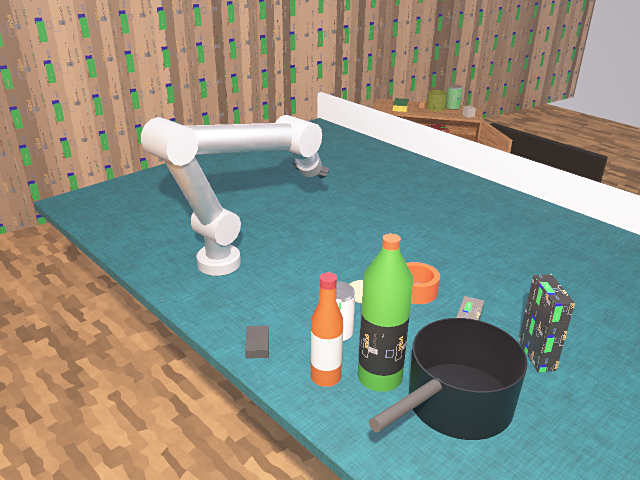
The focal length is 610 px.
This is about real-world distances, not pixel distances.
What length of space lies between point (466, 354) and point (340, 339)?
0.877 feet

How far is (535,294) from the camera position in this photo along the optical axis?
1.202 metres

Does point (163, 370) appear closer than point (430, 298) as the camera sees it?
No

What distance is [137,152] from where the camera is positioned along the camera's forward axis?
3.679 metres

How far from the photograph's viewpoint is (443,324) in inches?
46.07

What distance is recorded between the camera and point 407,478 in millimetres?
989

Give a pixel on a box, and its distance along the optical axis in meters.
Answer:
(545, 322), 1.166 meters

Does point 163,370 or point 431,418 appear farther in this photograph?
point 163,370

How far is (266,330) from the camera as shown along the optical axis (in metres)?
1.276

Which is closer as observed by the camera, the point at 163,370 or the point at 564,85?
the point at 163,370

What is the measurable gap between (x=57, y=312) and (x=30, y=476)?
3.070 feet

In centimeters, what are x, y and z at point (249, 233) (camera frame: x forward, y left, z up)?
(167.4, 19.3, 1.8)

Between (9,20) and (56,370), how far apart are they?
5.780ft

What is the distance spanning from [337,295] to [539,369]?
42.4 cm

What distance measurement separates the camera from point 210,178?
1982mm

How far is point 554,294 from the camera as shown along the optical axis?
1.151 meters

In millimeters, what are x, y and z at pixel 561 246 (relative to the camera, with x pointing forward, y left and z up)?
(1637, -648, -17)

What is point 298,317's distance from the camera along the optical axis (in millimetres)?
1353
